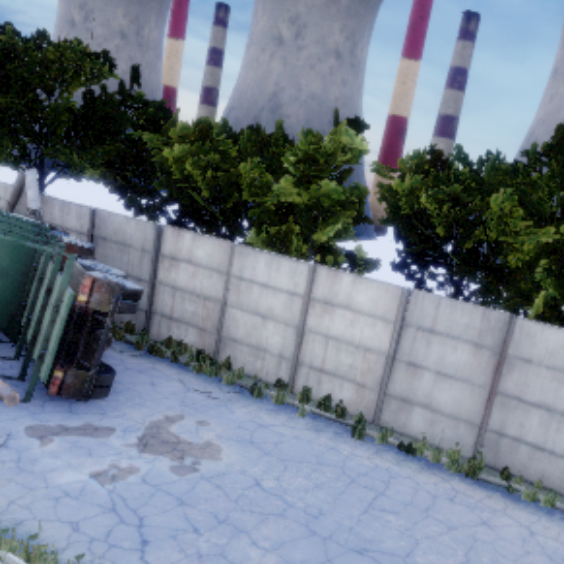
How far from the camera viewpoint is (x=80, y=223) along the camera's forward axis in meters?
21.8

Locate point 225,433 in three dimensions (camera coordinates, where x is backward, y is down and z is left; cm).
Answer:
(-1390, 346, 123)

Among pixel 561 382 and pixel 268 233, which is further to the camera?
pixel 268 233

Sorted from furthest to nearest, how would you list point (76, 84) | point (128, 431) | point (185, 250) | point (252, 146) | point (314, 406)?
point (76, 84) > point (252, 146) > point (185, 250) > point (314, 406) > point (128, 431)

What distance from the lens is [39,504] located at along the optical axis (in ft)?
32.4

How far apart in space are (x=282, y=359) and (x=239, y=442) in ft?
14.5

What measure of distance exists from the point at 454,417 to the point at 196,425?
6.28 meters

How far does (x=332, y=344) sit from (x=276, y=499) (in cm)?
615

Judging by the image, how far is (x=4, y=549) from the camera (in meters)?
8.38

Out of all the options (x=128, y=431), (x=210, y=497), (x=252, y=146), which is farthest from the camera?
(x=252, y=146)

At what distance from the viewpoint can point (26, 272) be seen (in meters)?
18.3

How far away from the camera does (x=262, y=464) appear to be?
12.6 meters

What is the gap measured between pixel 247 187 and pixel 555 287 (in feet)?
31.5

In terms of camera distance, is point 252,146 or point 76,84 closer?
point 252,146

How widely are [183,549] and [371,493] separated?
171 inches

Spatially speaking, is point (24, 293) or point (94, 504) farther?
point (24, 293)

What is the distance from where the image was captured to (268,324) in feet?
58.5

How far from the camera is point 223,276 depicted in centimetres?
1874

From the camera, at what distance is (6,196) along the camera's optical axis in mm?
24227

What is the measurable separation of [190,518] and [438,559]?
424cm

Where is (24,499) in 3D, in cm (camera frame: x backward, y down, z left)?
(-996, 349, 405)

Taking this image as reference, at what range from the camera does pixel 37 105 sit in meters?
26.7

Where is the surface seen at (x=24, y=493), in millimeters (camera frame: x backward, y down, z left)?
(-10137, 3450, 4114)
